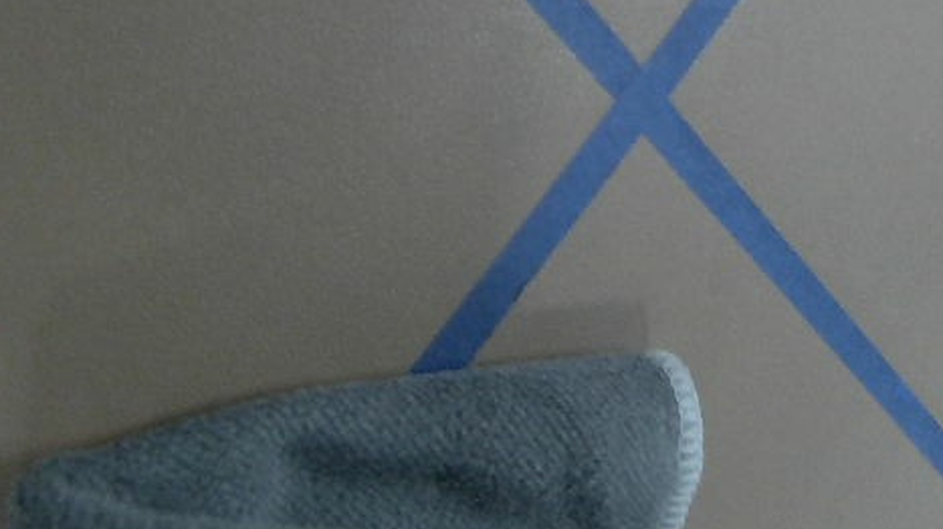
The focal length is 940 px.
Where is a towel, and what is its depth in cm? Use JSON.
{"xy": [485, 513], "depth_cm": 17.6}
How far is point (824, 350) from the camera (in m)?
0.25
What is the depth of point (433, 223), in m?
0.18
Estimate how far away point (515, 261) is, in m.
0.19
